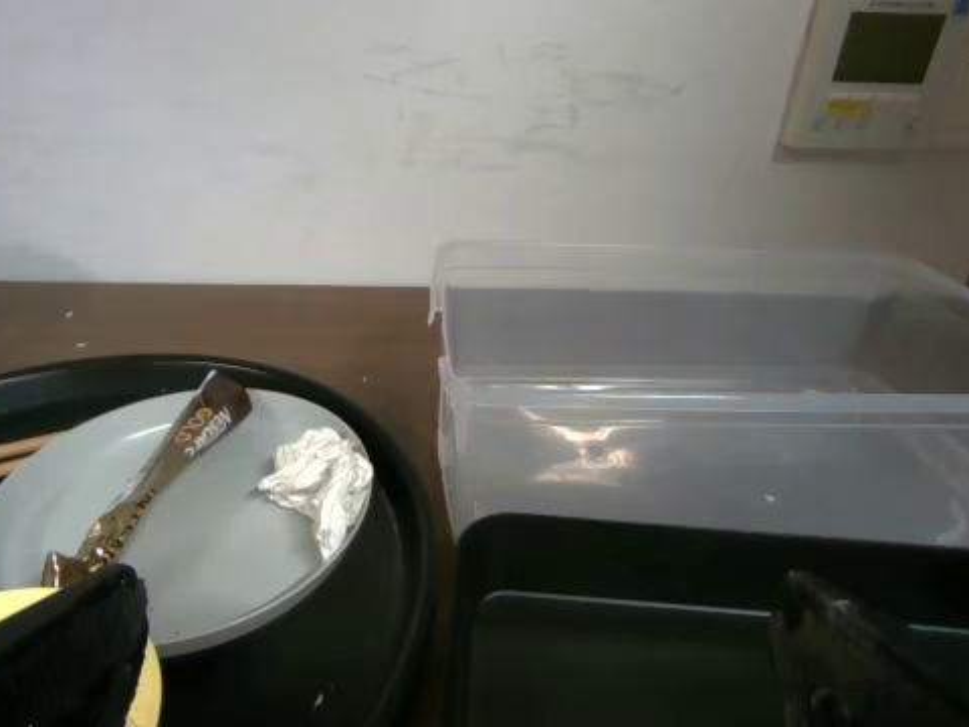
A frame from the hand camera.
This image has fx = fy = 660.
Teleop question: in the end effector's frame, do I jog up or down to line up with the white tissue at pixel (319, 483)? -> down
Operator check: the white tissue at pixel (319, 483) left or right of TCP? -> left
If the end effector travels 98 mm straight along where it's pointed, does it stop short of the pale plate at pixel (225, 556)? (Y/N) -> Y
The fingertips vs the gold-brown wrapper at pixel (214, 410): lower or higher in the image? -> lower
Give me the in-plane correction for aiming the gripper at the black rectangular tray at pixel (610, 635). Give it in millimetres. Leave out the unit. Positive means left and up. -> -67, -156
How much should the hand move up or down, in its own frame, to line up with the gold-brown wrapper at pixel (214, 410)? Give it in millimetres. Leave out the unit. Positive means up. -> -113
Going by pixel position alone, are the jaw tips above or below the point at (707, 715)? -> above
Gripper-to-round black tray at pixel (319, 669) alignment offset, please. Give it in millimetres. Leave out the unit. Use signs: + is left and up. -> 56, -155
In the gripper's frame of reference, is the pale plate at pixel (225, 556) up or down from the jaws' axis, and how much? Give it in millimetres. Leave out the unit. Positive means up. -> -147
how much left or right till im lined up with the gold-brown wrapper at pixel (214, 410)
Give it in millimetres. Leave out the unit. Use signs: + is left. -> 141
